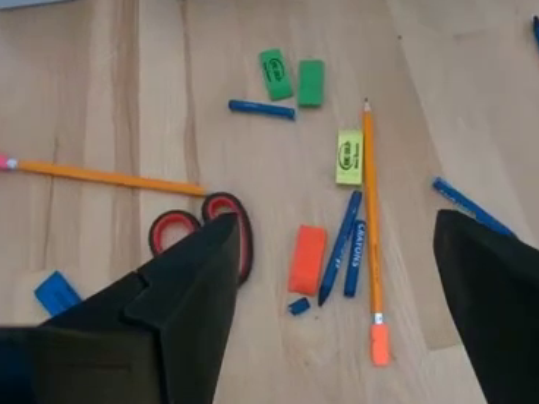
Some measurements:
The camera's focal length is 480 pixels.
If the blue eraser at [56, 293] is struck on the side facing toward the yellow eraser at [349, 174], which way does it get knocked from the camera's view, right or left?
Left
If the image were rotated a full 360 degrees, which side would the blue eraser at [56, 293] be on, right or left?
Left
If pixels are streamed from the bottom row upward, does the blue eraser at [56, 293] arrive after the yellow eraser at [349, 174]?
No
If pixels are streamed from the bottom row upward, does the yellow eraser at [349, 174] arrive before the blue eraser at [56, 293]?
No
